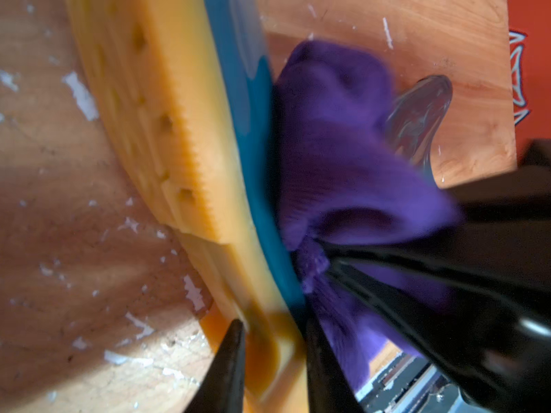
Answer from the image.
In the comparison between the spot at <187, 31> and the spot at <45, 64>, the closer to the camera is the spot at <187, 31>.
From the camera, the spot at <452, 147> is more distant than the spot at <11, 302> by 19.7 centimetres.
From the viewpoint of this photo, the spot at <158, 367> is 12.2 centimetres away.
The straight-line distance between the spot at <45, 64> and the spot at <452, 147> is 37.4 centimetres.
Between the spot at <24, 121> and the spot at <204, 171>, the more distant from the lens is the spot at <24, 121>.
